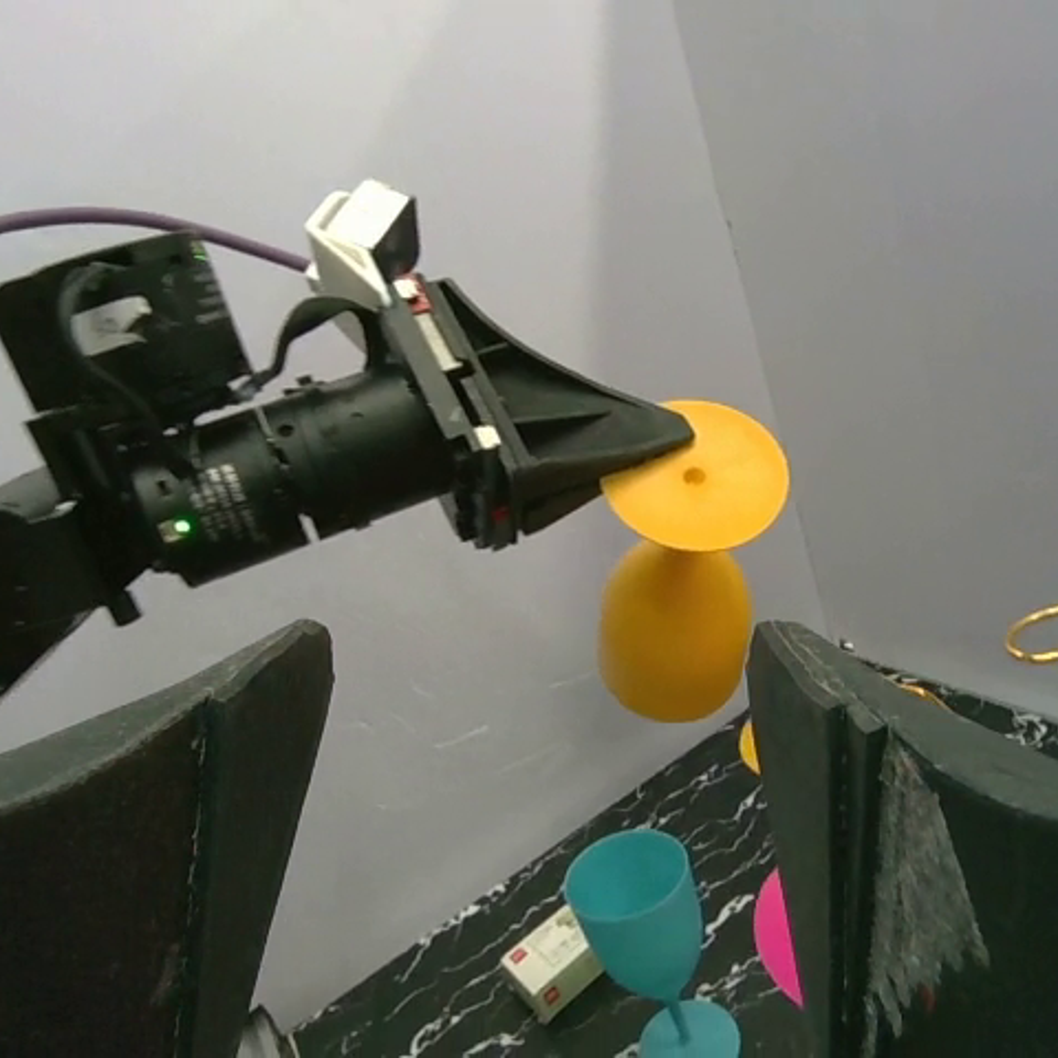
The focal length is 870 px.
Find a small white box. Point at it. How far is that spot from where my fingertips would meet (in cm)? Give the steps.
Where the fingertips would meet: pixel (538, 635), depth ≈ 14.9 cm
Small white box: pixel (552, 964), depth ≈ 68.6 cm
Forward = object depth - fingertip depth = 68.6 - 14.9 = 53.7 cm
Right of the fingertips ≈ -1.8 cm
Down from the fingertips ≈ 32.3 cm
Distance = sqrt(forward^2 + right^2 + down^2) = sqrt(53.7^2 + (-1.8)^2 + 32.3^2) = 62.7 cm
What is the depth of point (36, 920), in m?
0.07
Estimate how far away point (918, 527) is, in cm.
89.6
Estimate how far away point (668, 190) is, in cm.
87.5
